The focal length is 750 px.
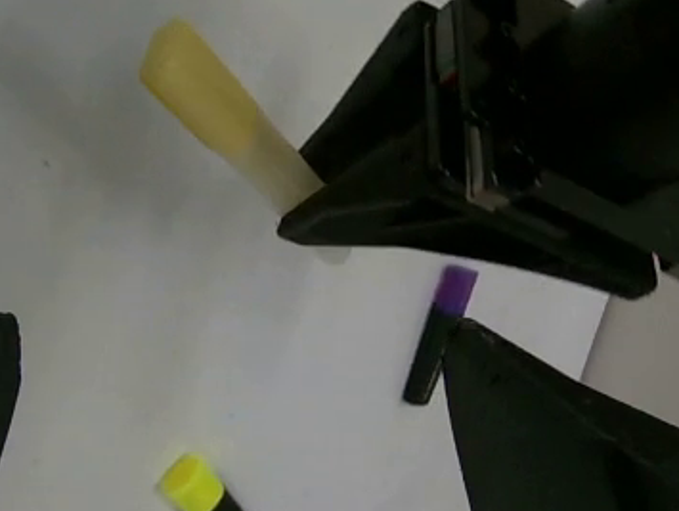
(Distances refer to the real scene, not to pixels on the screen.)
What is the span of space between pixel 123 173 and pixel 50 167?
0.036 meters

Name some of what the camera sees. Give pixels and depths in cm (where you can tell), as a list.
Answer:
- black-yellow highlighter [209, 510]: 42.4 cm
- purple marker [442, 333]
- stick [209, 119]: 22.5 cm

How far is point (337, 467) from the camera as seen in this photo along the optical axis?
527 mm

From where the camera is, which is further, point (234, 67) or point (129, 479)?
point (129, 479)

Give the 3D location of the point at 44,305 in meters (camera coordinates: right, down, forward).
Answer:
(-0.134, 0.023, 0.329)

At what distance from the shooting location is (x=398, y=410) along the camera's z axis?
1.829ft

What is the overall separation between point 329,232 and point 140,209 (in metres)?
0.131

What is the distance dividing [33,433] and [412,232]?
0.214 metres

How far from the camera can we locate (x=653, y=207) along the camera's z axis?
8.58 inches

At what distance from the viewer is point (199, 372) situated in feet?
1.338

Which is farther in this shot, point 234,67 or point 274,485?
point 274,485

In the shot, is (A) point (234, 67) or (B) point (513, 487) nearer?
(B) point (513, 487)

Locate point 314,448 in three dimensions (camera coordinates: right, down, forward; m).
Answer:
(-0.017, 0.127, 0.500)

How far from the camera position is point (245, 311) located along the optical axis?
41.8 cm

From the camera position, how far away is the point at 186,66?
0.699 feet

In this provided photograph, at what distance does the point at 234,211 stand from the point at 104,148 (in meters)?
0.085

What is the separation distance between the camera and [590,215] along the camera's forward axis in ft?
0.672

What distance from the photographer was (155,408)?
1.294 ft
